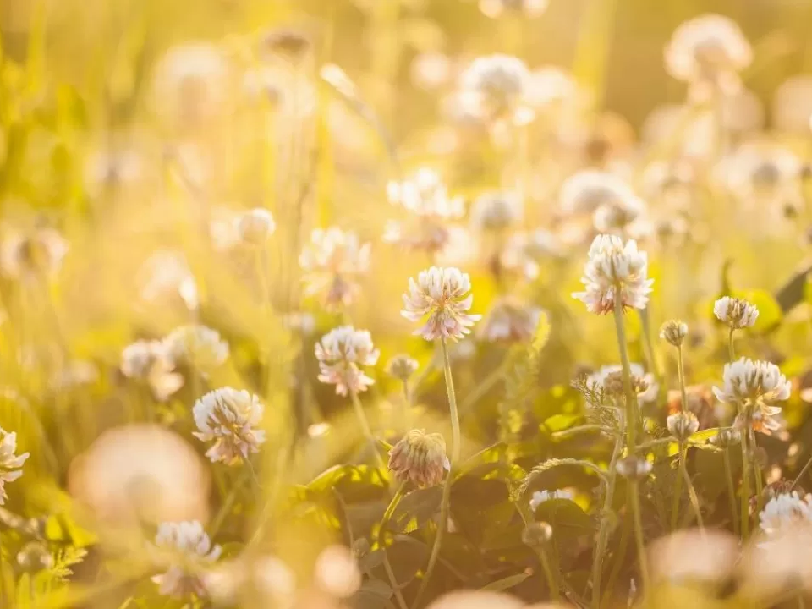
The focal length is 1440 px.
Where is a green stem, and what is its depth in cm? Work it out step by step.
Location: (447, 480)
Edges: (419, 604), (447, 339)
Apparent span = sqrt((447 - 419)^2 + (604 - 339)^2) = 266 px
True span ≈ 6.7 cm
Distance = focal length * true span / apparent span = 1440 * 6.7 / 266 = 36.3 cm
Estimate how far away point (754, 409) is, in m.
0.357
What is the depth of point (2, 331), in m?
0.529
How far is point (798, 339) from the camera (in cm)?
52.9
